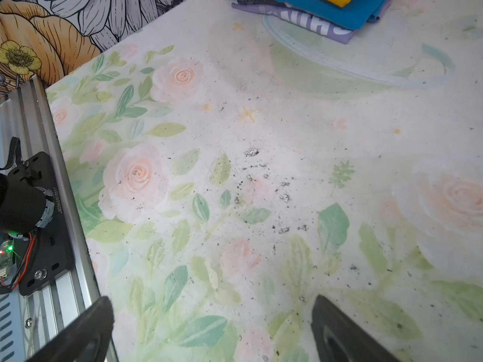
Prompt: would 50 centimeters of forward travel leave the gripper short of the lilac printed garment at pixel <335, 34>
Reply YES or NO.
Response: NO

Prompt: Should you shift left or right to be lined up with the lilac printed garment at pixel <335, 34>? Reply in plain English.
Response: Compared with the jaws, the lilac printed garment at pixel <335, 34> is off to the right.

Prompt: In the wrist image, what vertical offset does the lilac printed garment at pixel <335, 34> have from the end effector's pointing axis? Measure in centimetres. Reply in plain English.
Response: The gripper's vertical error to the lilac printed garment at pixel <335, 34>, expressed in its own frame, is 14.5 centimeters up.

